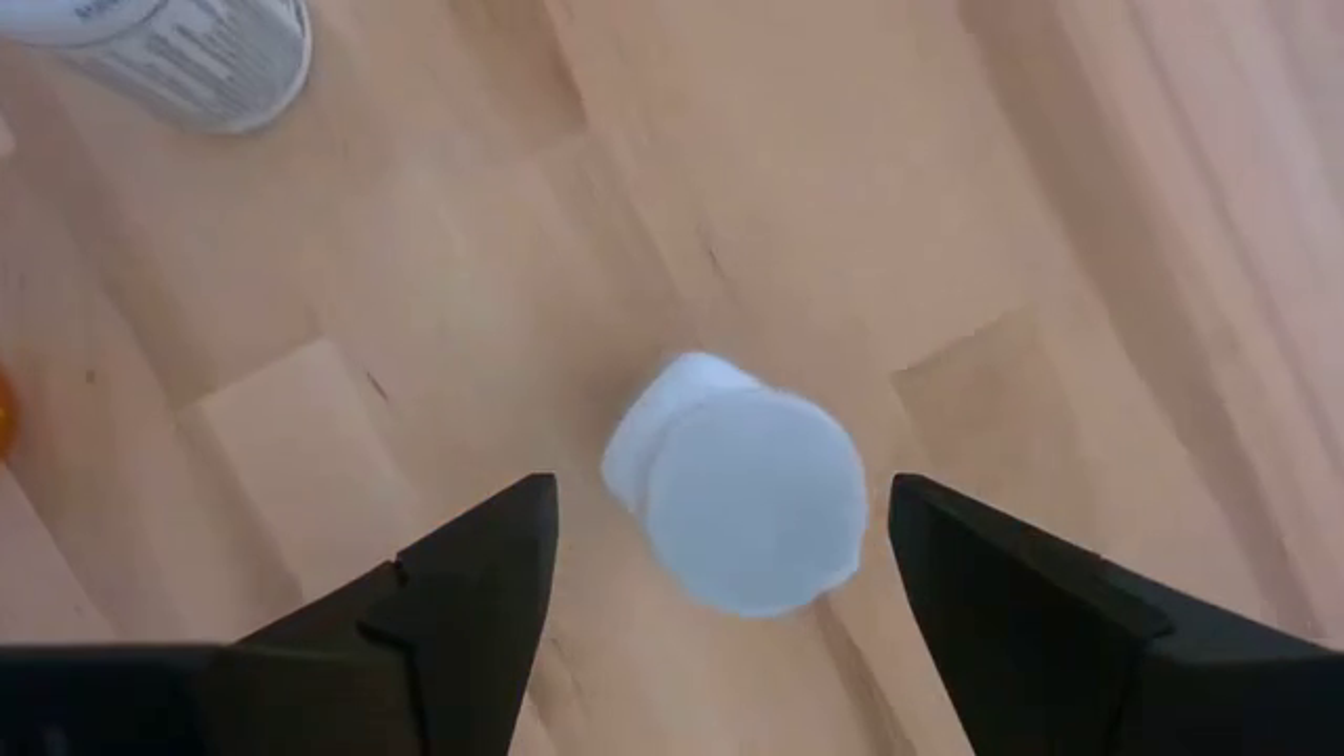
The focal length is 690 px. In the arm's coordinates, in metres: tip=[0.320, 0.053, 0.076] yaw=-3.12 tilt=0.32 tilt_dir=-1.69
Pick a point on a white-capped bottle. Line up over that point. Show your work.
White-capped bottle: pixel (733, 500)
Spot straight below the gripper: (732, 497)
Gap right in the picture ~ 0.000 m
Gap up in the picture ~ -0.001 m
Picture right, in the arm's axes = (cos(yaw), sin(yaw)) = (cos(-3.12), sin(-3.12)) = (-1.000, -0.022)
Picture up, in the arm's axes = (-sin(yaw), cos(yaw)) = (0.022, -1.000)
Move = gap right * picture right + gap up * picture up = 0.000 * (-1.000, -0.022) + (-0.001) * (0.022, -1.000) = (0.000, 0.001) m
Goal = tip + move = (0.320, 0.053) + (0.000, 0.001) = (0.320, 0.054) m
Distance to move = sqrt(0.000**2 + 0.001**2) = 0.001 m
Lined up to begin with (within 0.02 m)? 0.001 < 0.02, so yes
